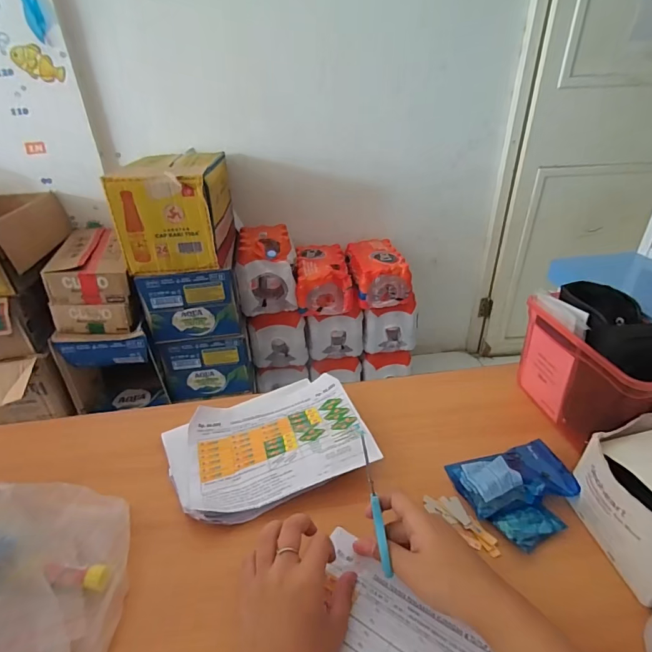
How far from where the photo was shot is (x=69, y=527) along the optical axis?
384 millimetres

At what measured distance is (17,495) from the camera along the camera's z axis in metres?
0.366

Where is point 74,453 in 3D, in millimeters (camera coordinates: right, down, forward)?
(-377, 191, 595)

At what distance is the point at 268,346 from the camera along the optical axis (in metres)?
1.429

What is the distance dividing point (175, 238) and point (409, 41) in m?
1.145

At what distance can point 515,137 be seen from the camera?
4.835 feet

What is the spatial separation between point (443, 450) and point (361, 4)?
159.4 centimetres

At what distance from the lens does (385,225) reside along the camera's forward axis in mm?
1720

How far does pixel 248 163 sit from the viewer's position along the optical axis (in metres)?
1.566

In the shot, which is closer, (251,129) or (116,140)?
(116,140)

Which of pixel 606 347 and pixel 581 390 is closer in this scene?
pixel 606 347

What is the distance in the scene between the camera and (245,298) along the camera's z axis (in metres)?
1.293

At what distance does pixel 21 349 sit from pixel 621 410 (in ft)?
4.616

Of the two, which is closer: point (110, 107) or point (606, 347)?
point (606, 347)

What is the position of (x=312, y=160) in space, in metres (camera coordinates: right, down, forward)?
(-0.055, -0.678, 1.626)

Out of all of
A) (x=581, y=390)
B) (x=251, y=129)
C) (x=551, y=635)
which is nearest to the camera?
(x=551, y=635)

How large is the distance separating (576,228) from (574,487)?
144.4 cm

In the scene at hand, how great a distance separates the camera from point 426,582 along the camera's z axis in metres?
0.323

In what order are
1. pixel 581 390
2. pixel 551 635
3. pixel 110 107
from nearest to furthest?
pixel 551 635 → pixel 581 390 → pixel 110 107

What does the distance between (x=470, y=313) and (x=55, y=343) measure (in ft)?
5.085

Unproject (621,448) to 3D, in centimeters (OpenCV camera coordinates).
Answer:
(27.8, 11.6, 37.4)

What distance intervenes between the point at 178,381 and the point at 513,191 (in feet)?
4.655

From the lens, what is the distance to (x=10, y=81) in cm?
119.3
